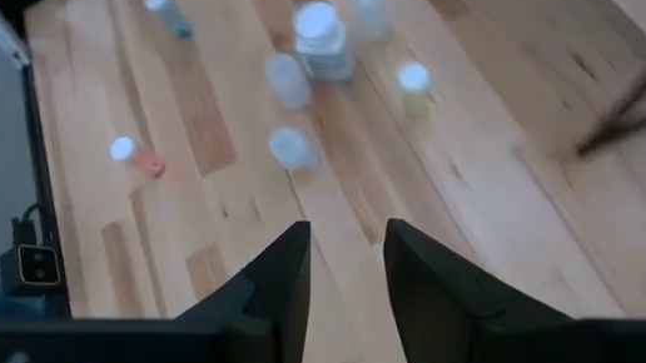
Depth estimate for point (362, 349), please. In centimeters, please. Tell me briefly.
About 35.6 centimetres from the camera.
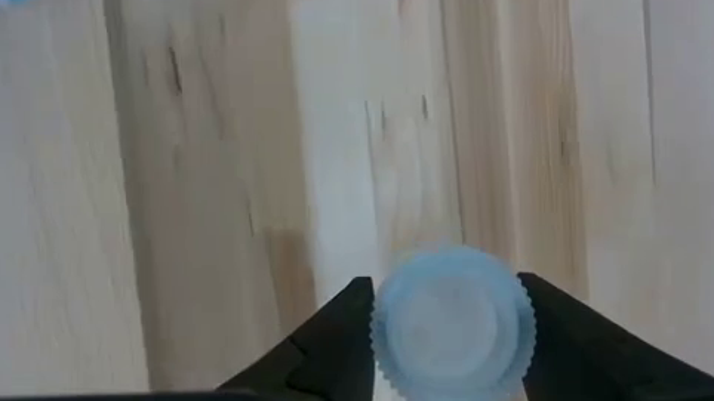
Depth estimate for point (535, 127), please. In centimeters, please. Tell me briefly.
About 29.4 centimetres from the camera.
